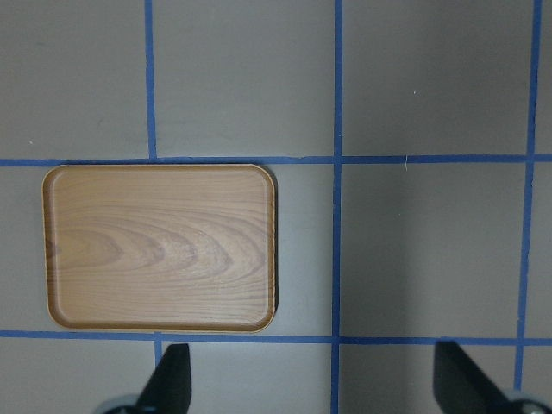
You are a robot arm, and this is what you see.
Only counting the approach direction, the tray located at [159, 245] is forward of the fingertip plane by 0.373 meters.
